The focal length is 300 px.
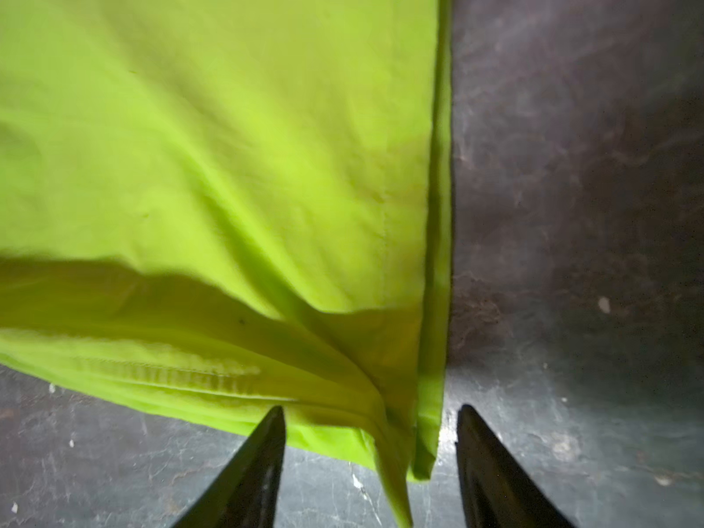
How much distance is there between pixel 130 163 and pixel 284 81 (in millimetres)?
106

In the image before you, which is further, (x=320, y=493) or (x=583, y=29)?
(x=320, y=493)

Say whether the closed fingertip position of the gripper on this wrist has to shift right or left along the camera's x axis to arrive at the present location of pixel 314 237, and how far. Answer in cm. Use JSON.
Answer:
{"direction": "left", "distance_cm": 2.2}

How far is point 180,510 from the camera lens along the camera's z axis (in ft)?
0.67

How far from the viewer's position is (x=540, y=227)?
122 mm

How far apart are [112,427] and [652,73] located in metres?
0.36

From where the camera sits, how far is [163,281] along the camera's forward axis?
0.577ft

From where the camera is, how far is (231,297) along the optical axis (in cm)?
16.1

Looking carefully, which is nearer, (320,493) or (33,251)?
(320,493)

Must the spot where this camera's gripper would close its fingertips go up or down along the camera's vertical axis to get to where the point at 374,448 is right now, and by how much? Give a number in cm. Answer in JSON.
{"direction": "down", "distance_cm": 2.5}

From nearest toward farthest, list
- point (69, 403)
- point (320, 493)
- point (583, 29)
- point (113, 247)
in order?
point (583, 29)
point (320, 493)
point (113, 247)
point (69, 403)

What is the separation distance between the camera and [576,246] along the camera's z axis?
118mm

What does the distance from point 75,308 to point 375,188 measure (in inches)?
7.45

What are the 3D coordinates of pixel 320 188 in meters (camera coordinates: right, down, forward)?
(-0.014, -0.034, 0.141)

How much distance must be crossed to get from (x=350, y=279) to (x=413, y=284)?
0.03 meters

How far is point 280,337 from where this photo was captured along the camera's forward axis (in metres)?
0.15

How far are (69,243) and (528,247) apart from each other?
0.27 m

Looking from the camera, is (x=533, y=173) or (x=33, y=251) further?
(x=33, y=251)

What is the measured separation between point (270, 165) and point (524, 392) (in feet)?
0.50

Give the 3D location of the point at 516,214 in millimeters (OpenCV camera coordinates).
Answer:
(72, -20, 125)

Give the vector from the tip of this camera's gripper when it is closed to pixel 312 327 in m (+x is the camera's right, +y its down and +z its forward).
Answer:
(-0.023, -0.019, 0.054)

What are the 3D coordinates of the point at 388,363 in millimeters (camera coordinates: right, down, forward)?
(17, 43, 138)

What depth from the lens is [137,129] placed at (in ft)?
0.57

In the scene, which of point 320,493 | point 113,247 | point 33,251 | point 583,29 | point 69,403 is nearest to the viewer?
point 583,29

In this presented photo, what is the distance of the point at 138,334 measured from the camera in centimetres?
16.4

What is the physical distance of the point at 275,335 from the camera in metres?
0.15

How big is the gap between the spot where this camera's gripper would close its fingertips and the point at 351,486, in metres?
0.09
